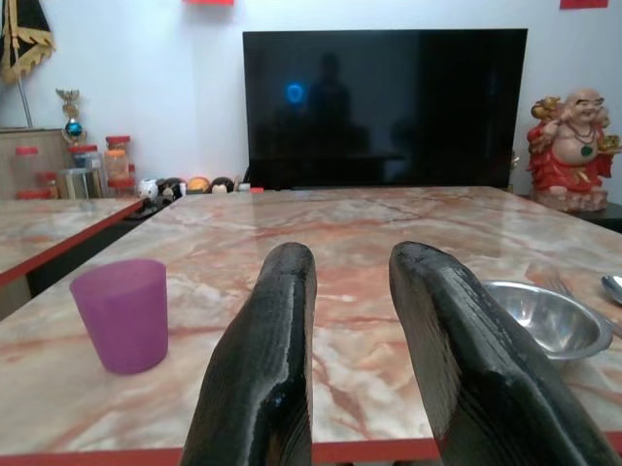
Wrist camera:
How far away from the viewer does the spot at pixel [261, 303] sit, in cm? ~6.9 cm
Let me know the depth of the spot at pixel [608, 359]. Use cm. ~33.1 cm
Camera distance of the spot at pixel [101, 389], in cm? ~31.7 cm
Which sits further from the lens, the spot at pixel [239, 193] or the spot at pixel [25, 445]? The spot at pixel [239, 193]
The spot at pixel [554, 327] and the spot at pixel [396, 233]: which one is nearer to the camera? The spot at pixel [554, 327]
